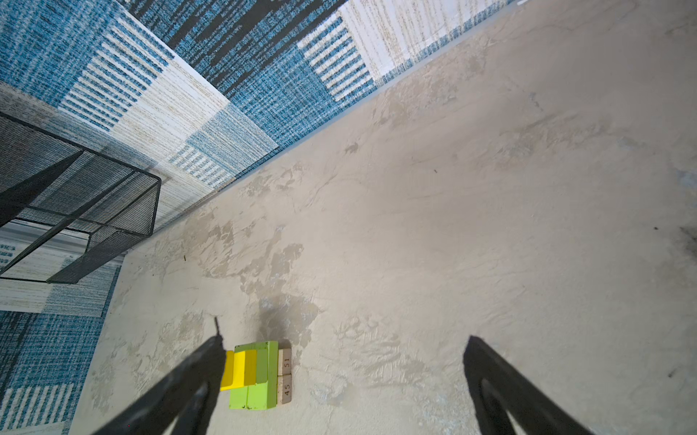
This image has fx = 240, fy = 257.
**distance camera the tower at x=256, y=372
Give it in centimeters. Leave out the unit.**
25.5

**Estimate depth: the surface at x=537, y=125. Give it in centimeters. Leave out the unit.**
23.9

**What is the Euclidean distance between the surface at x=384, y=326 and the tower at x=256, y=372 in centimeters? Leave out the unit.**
14.0

